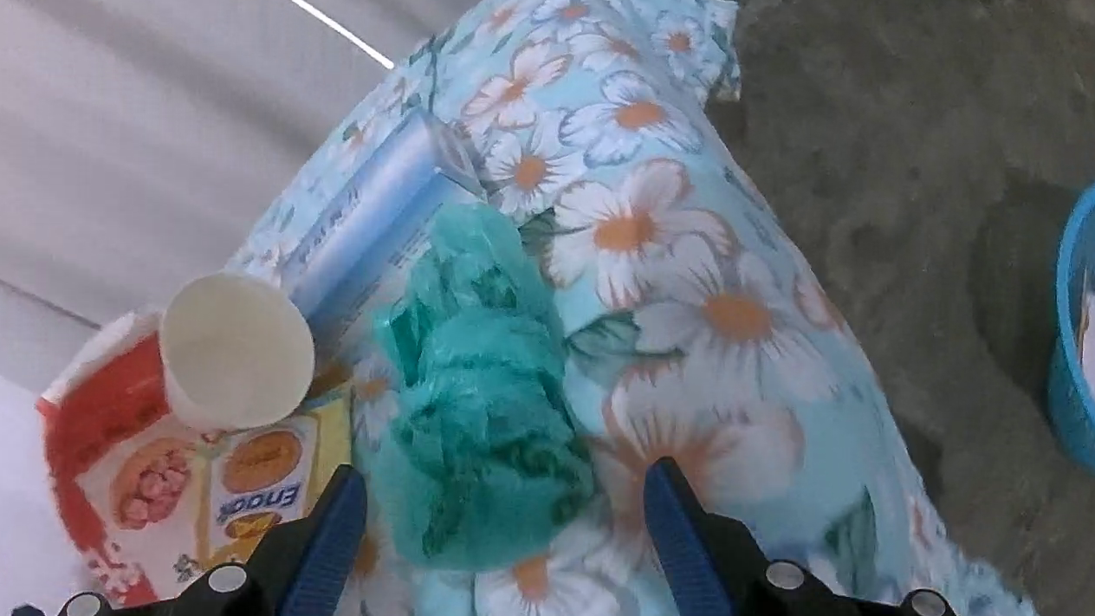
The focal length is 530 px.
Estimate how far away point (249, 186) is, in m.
1.14
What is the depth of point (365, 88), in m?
1.03
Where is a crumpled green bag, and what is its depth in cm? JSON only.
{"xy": [482, 411], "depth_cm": 14.8}
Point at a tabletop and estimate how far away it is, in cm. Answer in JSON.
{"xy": [681, 255], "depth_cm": 16.3}
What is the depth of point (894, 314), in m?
0.50
